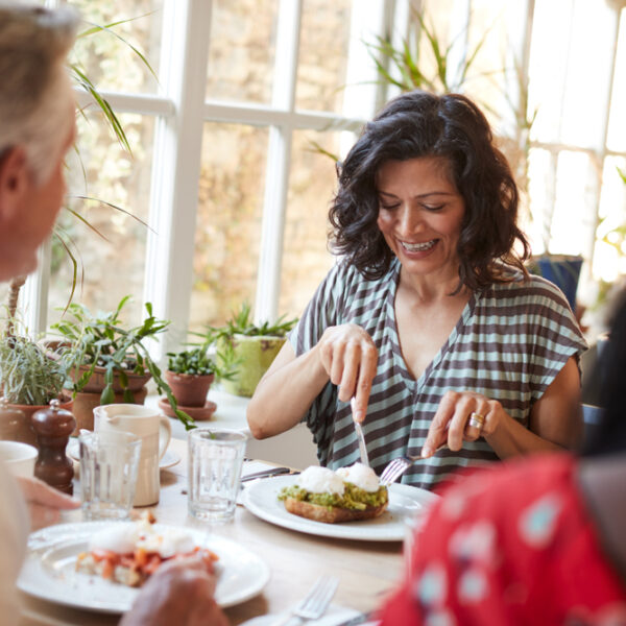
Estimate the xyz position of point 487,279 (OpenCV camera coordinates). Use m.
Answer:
(0.37, -0.07, 2.03)

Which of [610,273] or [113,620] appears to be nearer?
[113,620]

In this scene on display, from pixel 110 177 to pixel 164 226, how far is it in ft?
0.78

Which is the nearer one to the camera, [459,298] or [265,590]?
[265,590]

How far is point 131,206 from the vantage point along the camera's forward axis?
289 centimetres

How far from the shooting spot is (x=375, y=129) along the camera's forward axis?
198cm

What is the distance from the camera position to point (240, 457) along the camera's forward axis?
4.86 ft

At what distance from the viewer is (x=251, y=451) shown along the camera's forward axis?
3047 millimetres

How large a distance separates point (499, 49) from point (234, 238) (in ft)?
6.60

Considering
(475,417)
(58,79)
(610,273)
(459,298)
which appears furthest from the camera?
(610,273)

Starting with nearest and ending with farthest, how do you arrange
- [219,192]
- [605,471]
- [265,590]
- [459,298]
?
[605,471] → [265,590] → [459,298] → [219,192]

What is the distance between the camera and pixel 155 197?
2.96 metres

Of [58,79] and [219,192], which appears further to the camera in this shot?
[219,192]

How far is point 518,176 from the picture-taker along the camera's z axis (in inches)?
166

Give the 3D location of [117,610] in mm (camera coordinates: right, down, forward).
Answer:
(-225, 343, 1099)

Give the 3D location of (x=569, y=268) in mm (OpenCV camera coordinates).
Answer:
(1138, -197, 4238)

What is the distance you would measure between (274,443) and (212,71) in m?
1.23

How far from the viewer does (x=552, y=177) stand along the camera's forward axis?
5.11 m

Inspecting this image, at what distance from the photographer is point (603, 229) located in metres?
5.54

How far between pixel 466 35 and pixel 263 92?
1.41 m

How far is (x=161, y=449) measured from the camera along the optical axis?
1620 millimetres

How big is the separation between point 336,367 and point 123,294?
4.22 feet

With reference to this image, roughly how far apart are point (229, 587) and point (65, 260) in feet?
5.57
